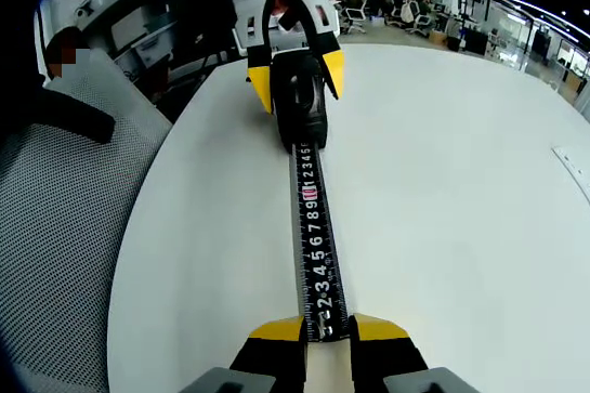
how wide would u say the tape measure is
Measure in inches. Reply in plain English.
Answer: To grasp the tape measure, the gripper must open about 0.9 inches.
What's the range from the camera to the tape measure? Measure in inches. Reply in plain English.
Answer: Looking through the camera, the tape measure is about 4.7 inches away.
